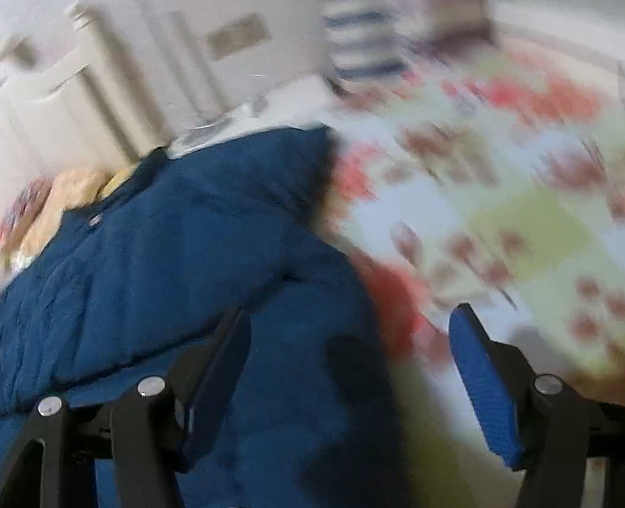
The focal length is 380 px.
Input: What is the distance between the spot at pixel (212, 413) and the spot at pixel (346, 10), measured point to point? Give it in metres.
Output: 0.807
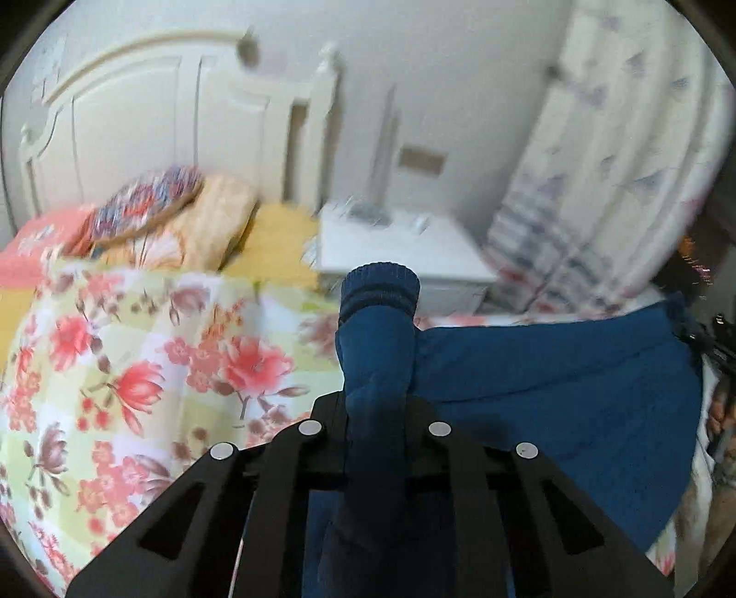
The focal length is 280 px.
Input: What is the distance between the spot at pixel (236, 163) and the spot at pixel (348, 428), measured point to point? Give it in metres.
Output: 0.959
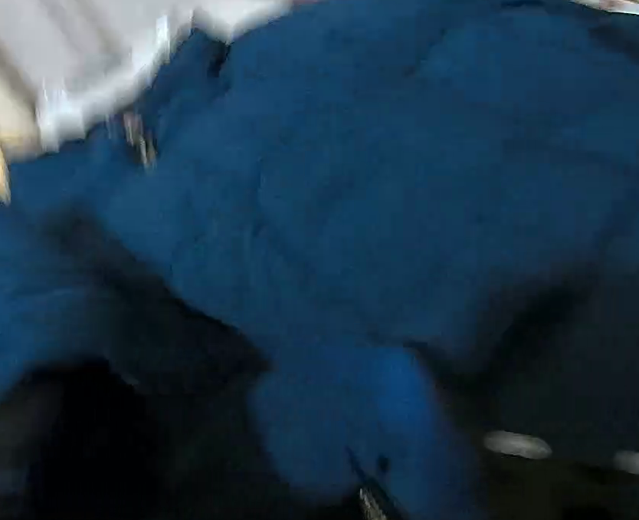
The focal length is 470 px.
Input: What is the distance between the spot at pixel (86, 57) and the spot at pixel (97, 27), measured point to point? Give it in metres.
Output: 0.073
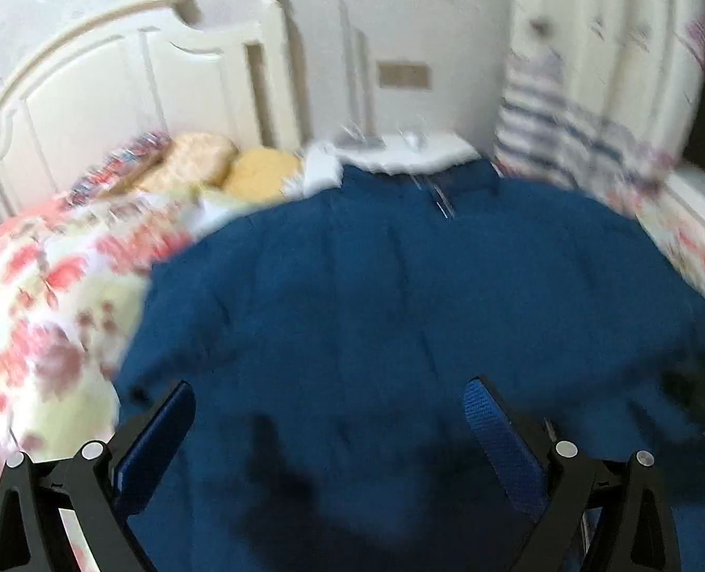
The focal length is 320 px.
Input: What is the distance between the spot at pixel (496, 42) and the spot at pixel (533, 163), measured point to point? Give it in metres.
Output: 0.484
